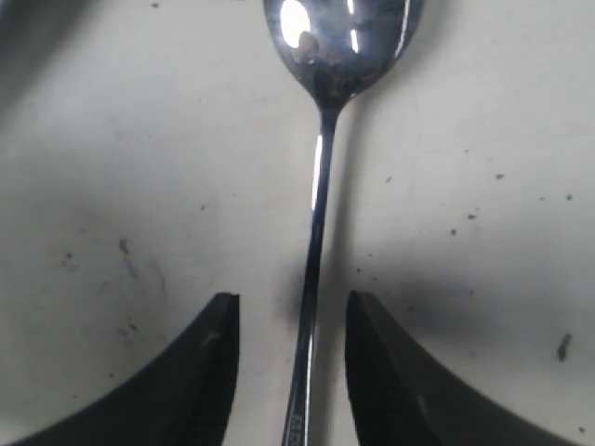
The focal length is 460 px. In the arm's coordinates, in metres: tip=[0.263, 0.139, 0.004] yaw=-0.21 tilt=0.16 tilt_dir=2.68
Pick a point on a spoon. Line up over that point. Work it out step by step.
Spoon: at (337, 45)
Spot straight below the gripper: (301, 297)
Gap right in the picture ≈ 0.007 m
Gap up in the picture ≈ 0.069 m
Picture right, in the arm's axes = (cos(yaw), sin(yaw)) = (cos(-0.21), sin(-0.21)) = (0.978, -0.208)
Picture up, in the arm's axes = (-sin(yaw), cos(yaw)) = (0.208, 0.978)
Move = gap right × picture right + gap up × picture up = 0.007 × (0.978, -0.208) + 0.069 × (0.208, 0.978) = (0.021, 0.066) m
Target = tip + move = (0.263, 0.139) + (0.021, 0.066) = (0.284, 0.205) m
Length of the move = √(0.021² + 0.066²) = 0.069 m
Lined up before moving (within 0.02 m)? 0.069 ≥ 0.02, so no
